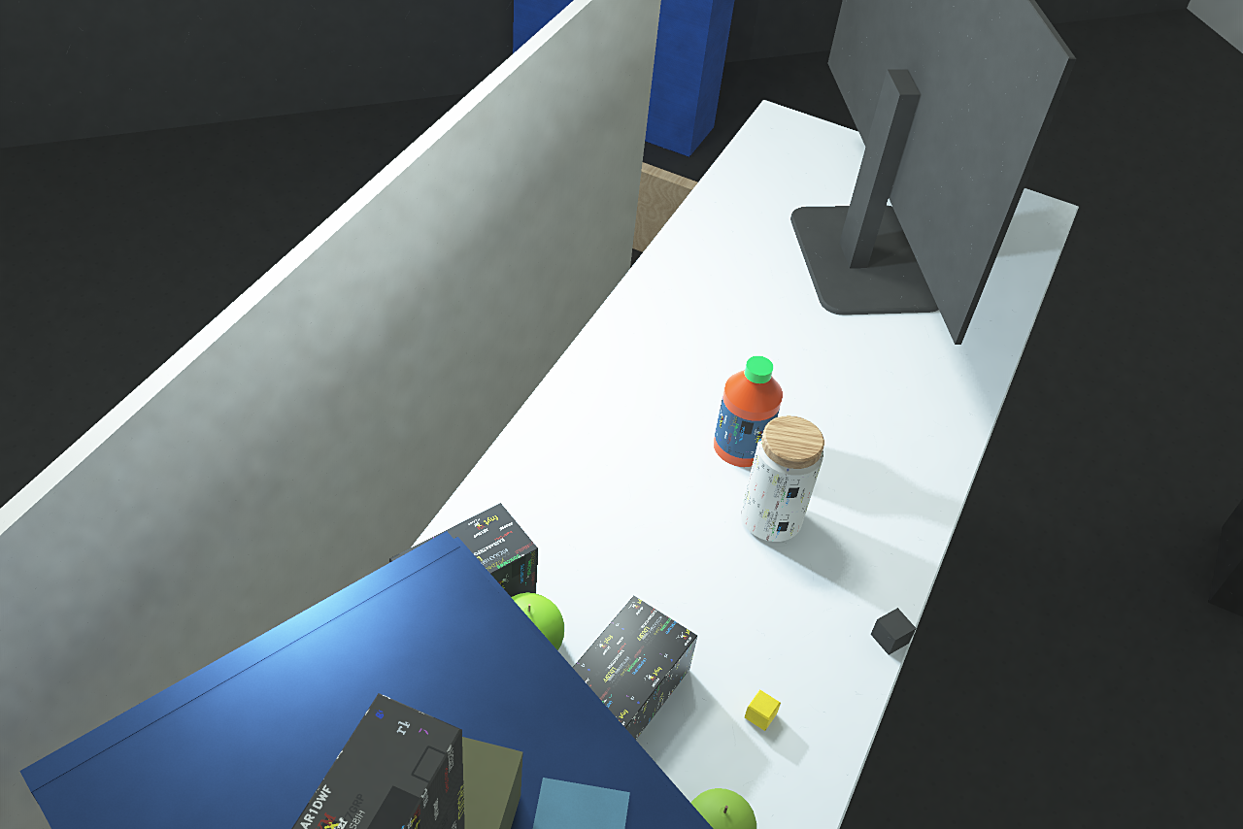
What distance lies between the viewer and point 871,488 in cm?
137.7

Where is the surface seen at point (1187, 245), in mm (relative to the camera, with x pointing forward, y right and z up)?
(3281, 1541, 462)

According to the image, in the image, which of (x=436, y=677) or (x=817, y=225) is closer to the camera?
(x=436, y=677)

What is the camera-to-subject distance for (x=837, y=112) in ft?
11.76

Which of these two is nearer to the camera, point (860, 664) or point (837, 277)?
point (860, 664)

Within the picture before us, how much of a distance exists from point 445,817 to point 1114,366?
2.73 m

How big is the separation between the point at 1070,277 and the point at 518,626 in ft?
8.99

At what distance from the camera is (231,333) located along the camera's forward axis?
116.9 cm

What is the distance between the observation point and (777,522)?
128.2cm

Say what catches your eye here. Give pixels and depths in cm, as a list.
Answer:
- bottle [746, 412]: 131.7 cm
- box [637, 663]: 112.3 cm

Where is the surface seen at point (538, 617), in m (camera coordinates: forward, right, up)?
(1.147, -0.079, -0.194)

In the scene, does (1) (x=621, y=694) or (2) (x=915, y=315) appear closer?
(1) (x=621, y=694)

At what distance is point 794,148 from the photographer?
182.6 centimetres

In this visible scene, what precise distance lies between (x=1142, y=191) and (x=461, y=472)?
7.989 ft

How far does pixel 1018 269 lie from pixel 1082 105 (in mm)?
2356

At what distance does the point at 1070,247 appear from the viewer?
3.23m

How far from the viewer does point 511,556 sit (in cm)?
117.4

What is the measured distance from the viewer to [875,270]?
1629 mm
